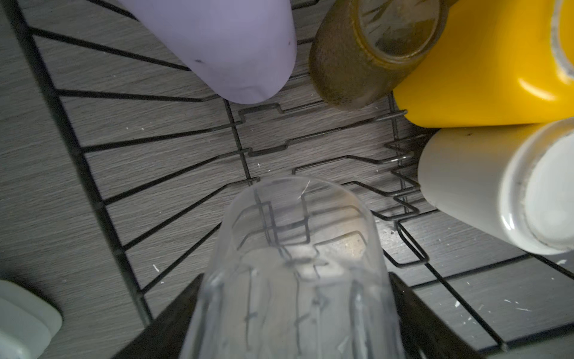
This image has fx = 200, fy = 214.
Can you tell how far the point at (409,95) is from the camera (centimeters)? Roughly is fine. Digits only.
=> 16
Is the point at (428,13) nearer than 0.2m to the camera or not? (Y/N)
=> Y
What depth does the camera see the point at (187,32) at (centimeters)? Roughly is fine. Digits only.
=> 8
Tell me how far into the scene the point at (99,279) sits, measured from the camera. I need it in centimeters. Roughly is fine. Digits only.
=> 23
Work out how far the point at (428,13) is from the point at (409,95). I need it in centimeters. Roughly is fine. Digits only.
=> 7
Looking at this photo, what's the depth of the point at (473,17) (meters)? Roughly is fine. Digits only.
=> 0.10
